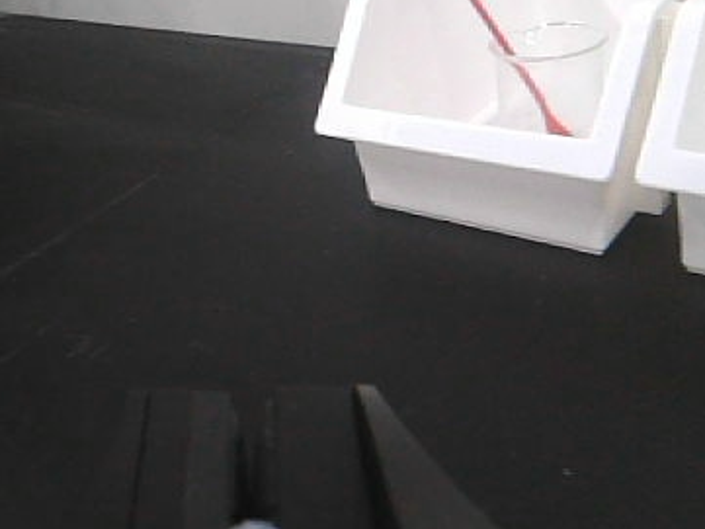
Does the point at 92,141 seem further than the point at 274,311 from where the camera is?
Yes

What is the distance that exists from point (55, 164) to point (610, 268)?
14.82 inches

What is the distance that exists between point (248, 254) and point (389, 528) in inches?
16.72

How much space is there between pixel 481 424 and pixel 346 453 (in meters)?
0.285

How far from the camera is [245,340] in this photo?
0.442 metres

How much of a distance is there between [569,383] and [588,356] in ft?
0.062

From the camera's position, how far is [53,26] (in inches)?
36.87

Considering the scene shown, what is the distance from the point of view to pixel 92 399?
417 millimetres

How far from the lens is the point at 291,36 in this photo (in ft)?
2.594

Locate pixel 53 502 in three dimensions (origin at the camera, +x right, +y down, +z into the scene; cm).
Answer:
(-11.5, 9.2, 36.7)

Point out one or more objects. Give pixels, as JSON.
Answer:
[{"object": "red rod", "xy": [498, 34]}]

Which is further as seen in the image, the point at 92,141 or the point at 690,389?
the point at 92,141

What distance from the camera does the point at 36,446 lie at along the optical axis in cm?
39.5

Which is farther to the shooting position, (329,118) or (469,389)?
(329,118)

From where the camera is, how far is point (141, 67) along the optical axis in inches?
31.09

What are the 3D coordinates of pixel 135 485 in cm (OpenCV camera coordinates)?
(-2.1, 2.1, 9.3)

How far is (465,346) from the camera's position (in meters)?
0.421

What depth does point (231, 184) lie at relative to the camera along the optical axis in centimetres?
58.2
